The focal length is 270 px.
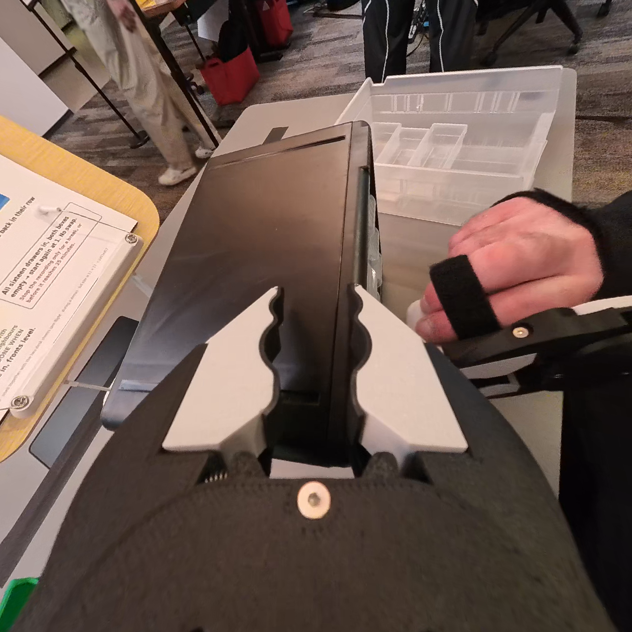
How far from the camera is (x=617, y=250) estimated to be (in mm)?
140

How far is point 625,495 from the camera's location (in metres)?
0.238

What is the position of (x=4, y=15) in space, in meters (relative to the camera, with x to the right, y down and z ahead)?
(-3.605, -3.468, 3.065)

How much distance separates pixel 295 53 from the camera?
98.85 inches

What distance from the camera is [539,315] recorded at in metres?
0.127

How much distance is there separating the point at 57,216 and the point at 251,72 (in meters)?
2.888

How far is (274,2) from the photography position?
8.031 feet

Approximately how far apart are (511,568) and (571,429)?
0.339 m

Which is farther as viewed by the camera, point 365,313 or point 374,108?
point 374,108

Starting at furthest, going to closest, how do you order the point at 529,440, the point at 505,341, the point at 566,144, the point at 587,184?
the point at 587,184
the point at 566,144
the point at 529,440
the point at 505,341

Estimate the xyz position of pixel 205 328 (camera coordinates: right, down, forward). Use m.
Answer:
(-0.071, 0.008, 0.171)

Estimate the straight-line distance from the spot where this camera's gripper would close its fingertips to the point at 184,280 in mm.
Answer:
108

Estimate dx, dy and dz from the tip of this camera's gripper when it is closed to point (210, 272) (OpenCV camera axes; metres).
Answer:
(-0.077, -0.016, 0.041)

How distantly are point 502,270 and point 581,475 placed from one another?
0.260 m

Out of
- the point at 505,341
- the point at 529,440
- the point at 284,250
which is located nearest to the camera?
the point at 505,341

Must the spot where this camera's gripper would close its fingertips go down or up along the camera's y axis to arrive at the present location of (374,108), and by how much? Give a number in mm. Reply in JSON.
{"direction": "up", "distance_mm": 373}

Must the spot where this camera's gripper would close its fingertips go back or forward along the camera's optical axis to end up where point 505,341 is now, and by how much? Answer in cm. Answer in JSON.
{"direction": "back", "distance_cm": 2.2}

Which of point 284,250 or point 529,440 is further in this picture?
point 529,440

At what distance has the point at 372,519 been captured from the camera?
4.7 centimetres

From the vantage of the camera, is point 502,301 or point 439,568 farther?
point 502,301

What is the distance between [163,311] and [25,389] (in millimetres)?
180

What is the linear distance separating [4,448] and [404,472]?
36.2 centimetres

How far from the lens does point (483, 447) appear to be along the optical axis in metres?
0.062

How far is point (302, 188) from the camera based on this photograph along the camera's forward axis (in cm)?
20.5

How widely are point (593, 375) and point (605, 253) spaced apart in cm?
6.7

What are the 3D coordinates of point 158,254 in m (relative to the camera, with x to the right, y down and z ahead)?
(-0.342, -0.134, 0.577)

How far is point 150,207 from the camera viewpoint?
0.347 meters
